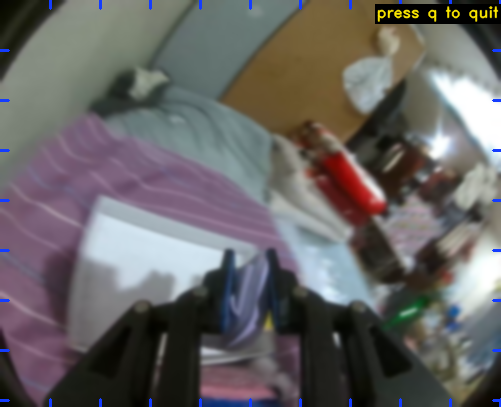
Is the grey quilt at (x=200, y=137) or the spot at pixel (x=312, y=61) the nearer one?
The grey quilt at (x=200, y=137)

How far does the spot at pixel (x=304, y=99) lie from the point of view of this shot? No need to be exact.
Roughly 90 cm

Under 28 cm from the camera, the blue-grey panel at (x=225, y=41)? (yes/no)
No

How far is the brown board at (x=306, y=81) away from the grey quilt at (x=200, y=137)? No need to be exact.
Roughly 69 cm

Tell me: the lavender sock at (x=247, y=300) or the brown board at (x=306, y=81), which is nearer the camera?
The lavender sock

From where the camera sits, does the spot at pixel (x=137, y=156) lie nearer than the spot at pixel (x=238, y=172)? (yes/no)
Yes

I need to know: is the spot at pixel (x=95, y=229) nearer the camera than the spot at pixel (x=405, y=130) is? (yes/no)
Yes

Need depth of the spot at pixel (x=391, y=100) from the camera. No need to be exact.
Roughly 82 cm

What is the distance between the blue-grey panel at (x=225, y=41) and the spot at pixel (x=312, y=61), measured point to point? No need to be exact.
Roughly 45 cm

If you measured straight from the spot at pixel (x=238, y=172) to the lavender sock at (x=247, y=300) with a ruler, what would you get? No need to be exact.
Roughly 58 cm

